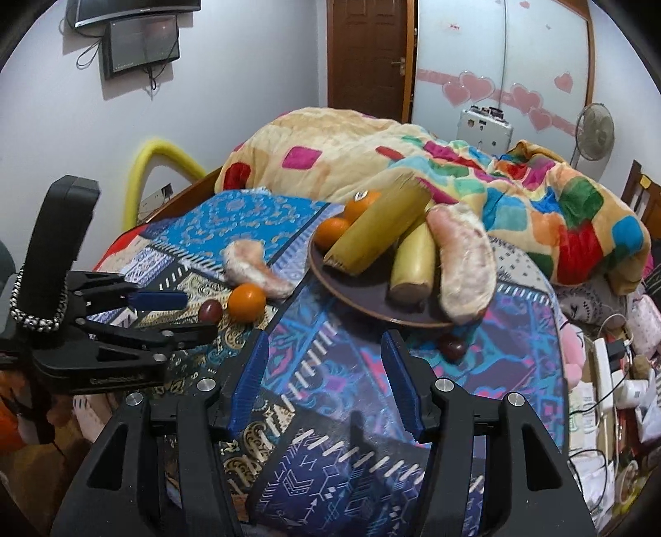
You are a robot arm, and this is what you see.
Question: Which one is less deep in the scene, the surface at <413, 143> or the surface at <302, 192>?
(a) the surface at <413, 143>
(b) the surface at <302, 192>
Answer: (b)

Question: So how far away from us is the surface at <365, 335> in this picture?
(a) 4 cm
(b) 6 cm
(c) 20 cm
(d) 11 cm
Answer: (c)

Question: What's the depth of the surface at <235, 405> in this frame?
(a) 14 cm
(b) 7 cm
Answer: (b)

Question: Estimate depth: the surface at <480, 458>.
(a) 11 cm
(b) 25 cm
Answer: (a)

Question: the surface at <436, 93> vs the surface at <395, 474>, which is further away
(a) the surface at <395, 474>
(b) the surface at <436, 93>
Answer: (b)

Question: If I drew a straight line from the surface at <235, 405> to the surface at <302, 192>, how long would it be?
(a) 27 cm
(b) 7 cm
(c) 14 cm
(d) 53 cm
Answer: (d)

